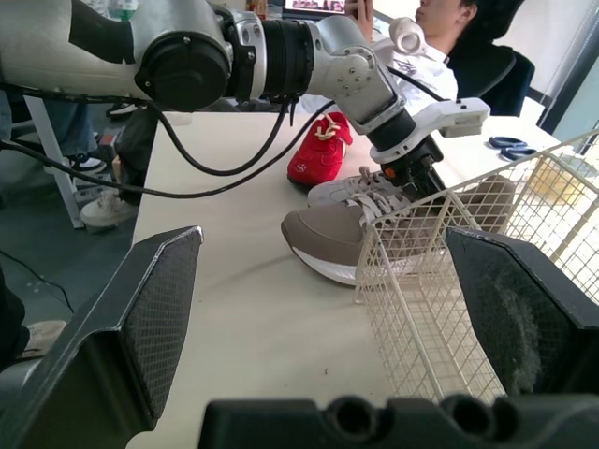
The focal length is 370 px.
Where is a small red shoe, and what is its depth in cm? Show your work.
Position in the image: (320, 151)
Edge pixels: (304, 139), (341, 162)
Size in pixels = √((341 - 304)² + (162 - 139)²) = 44 px
Real size ≈ 6.6 cm
Depth = focal length · real size / size in pixels = 370 · 6.6 / 44 = 55.5 cm
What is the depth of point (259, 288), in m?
0.378
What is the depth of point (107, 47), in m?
0.258
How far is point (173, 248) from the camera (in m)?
0.082
